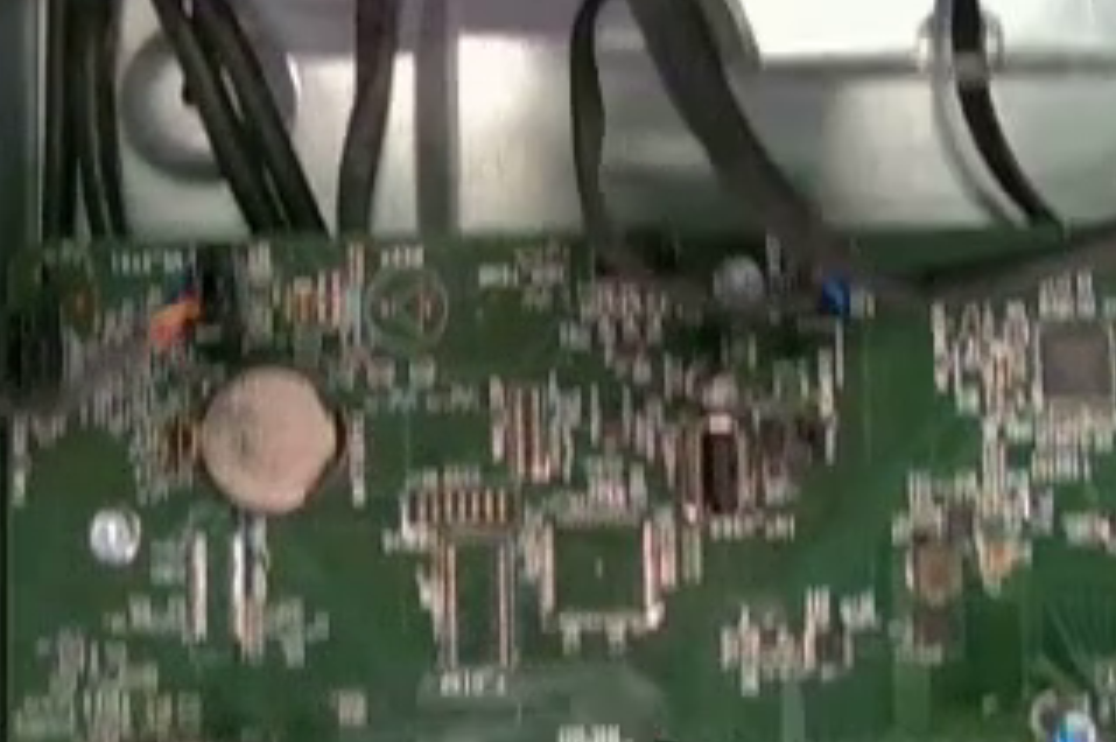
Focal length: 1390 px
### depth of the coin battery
Roughly 20.4 centimeters.

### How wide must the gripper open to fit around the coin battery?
Roughly 2.1 centimeters.

